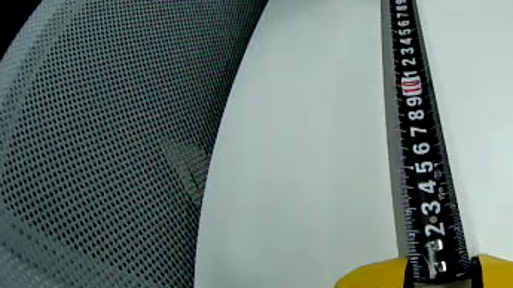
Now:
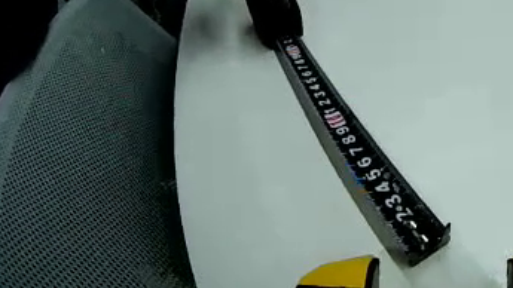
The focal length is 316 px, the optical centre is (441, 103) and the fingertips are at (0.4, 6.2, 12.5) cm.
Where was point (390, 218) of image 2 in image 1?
[417, 228]
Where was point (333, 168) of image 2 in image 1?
[386, 137]
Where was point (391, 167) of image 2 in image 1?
[446, 166]
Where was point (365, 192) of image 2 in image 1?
[404, 184]
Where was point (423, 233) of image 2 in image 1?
[444, 260]
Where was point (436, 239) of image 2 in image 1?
[454, 274]
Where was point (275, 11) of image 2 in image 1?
out of view
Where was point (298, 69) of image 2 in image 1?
[396, 15]
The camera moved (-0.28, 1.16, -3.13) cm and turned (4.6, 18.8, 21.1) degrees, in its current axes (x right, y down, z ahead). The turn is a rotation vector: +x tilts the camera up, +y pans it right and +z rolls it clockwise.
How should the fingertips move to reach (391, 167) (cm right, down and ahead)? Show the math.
In image 1: (446, 166)
Lens distortion: small
Without the rotation = (446, 166) rotated by (-4.6, -18.8, -21.1) degrees = (370, 209)
Parallax in y = 209 - 167 = 42 px
Pixels from centre = 209 - 103 = 106 px
Depth = (focal length · move down - pixels from centre · move ahead) / parallax = (316 · 1.16 - 106 · (-3.13)) / 42 = (366.56 - (-331.78)) / 42 = 698.34 / 42 = 16.6 cm
Right of the camera = (x - centre x) · depth / focal length = (391 - 441) · 16.6 / 316 = -2.6 cm
Down from the camera = (y - centre y) · depth / focal length = (167 - 103) · 16.6 / 316 = 3.4 cm
Offset = (right, down, depth) - fingertips = (-2.6, 3.4, 16.6) - (0.4, 6.2, 12.5) = (-3.0, -2.8, 4.1) cm
Is that point where the fingertips would close? no
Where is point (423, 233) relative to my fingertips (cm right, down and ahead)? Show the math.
In image 1: (444, 260)
Lens distortion: significant, but it mostly cancels in the depth
Without the rotation = (444, 260) rotated by (-4.6, -18.8, -21.1) degrees = (404, 303)
Parallax in y = 303 - 233 = 70 px
Pixels from centre = 303 - 103 = 200 px
Depth = (focal length · move down - pixels from centre · move ahead) / parallax = (316 · 1.16 - 200 · (-3.13)) / 70 = (366.56 - (-626)) / 70 = 992.56 / 70 = 14.2 cm
Right of the camera ≈ -0.9 cm
Down from the camera ≈ 6.2 cm
Offset = (right, down, depth) - fingertips = (-0.9, 6.2, 14.2) - (0.4, 6.2, 12.5) = (-1.3, 0.0, 1.7) cm
Is that point where the fingertips would close? no
